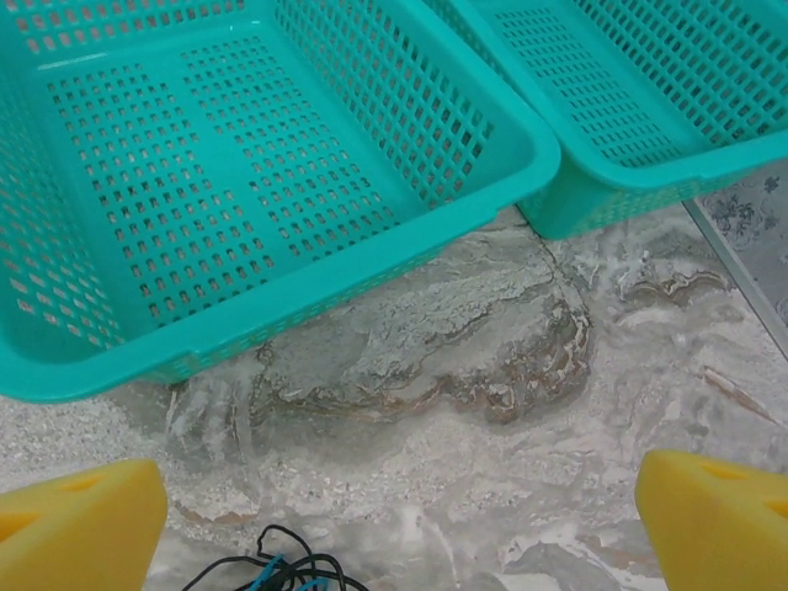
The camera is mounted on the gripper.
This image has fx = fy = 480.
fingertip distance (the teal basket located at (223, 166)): 11.7 in
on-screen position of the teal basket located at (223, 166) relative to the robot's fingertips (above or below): above
